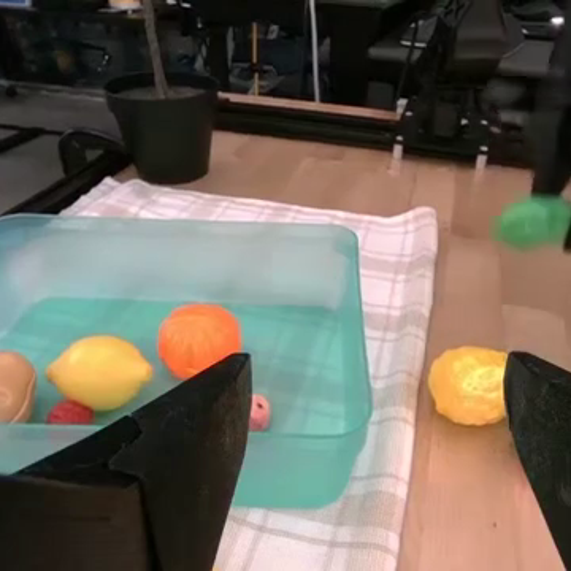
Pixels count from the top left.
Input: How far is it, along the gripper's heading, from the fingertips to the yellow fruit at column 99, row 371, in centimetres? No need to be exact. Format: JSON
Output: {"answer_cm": 15}
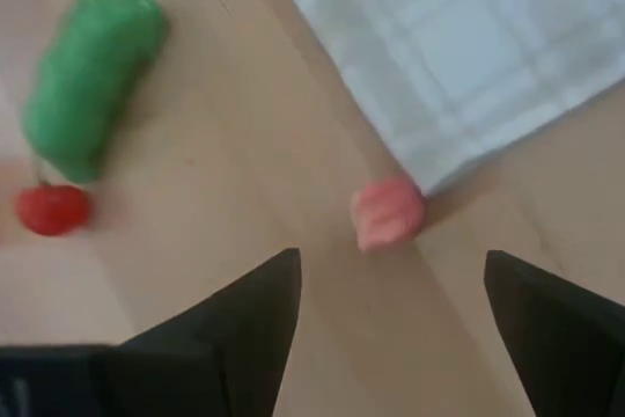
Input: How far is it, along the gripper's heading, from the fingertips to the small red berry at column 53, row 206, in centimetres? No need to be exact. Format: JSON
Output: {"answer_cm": 6}
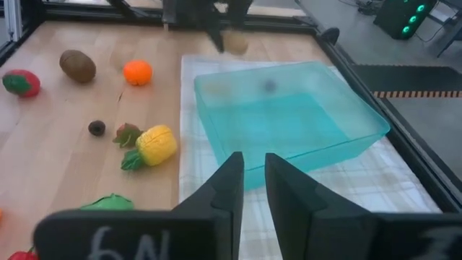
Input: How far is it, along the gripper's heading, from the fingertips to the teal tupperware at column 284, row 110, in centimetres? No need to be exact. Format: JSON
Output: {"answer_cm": 33}
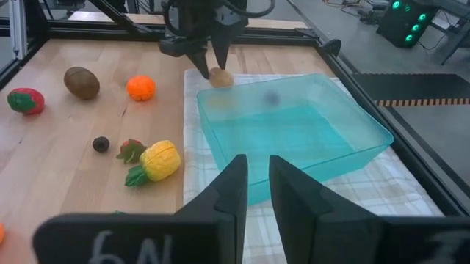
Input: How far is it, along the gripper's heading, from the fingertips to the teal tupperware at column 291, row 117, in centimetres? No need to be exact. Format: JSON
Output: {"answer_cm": 35}
